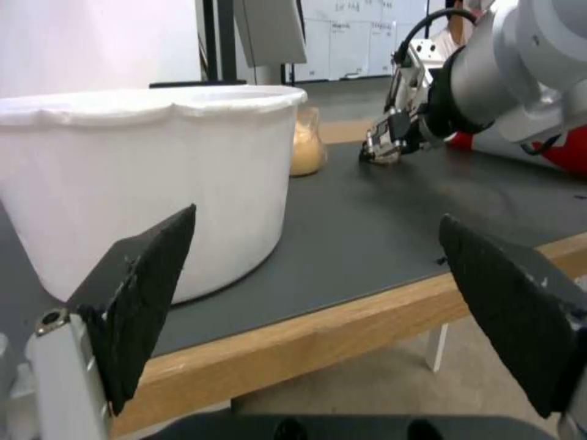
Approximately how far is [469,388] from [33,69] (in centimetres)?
152.9

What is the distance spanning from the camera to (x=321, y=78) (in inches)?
114.41

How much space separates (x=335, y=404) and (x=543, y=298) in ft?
3.763

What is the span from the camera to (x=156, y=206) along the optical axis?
0.494 ft

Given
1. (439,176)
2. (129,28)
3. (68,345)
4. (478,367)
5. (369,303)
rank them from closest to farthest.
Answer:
1. (68,345)
2. (369,303)
3. (439,176)
4. (129,28)
5. (478,367)

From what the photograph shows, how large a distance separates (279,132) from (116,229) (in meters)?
0.099

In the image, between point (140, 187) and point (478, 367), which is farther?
point (478, 367)

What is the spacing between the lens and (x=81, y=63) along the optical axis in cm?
64.8

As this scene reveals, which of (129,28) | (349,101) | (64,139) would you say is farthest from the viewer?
(349,101)

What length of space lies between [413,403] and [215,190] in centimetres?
118.7

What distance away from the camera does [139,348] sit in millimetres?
83

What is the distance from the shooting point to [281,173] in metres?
0.202

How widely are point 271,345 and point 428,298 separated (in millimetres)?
105

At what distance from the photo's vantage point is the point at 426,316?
0.195 metres

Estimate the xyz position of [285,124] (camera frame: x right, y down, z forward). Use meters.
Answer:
(-0.005, -0.047, 0.192)

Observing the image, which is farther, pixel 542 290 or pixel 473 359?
pixel 473 359

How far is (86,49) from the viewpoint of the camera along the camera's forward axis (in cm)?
64.5

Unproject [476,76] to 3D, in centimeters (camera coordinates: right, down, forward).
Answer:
(16.0, -9.5, 25.7)

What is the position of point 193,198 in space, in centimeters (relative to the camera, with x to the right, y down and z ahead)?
(-5.2, -0.9, 15.5)

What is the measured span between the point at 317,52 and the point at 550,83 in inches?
112.66

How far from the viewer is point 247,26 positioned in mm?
1788

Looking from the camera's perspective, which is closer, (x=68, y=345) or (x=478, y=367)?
(x=68, y=345)

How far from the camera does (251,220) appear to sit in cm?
18.5
